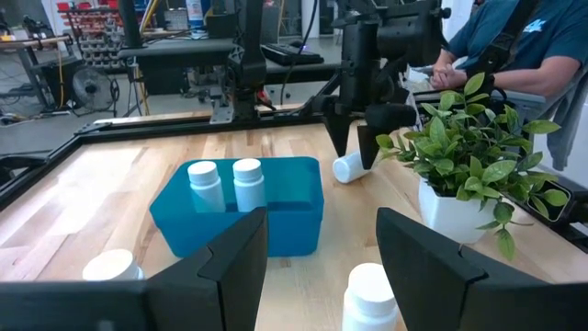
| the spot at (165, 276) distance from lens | 0.059 m |
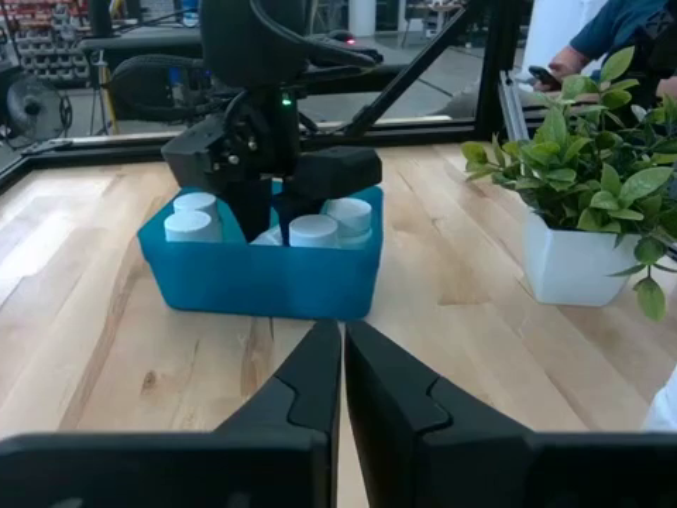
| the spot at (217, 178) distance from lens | 0.317 m |
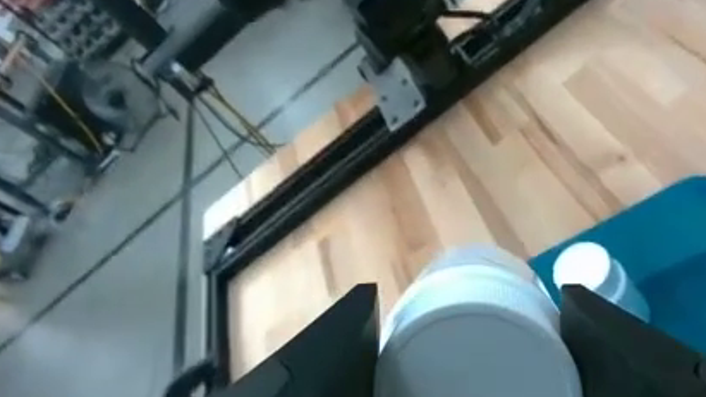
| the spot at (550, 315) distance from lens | 0.094 m |
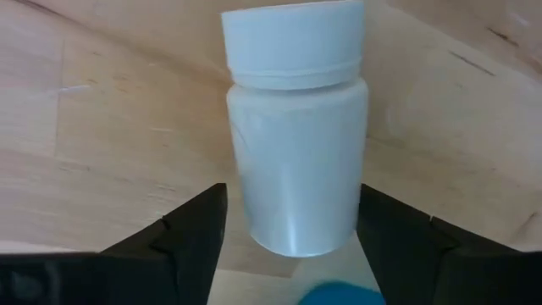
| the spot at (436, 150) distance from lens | 0.128 m |
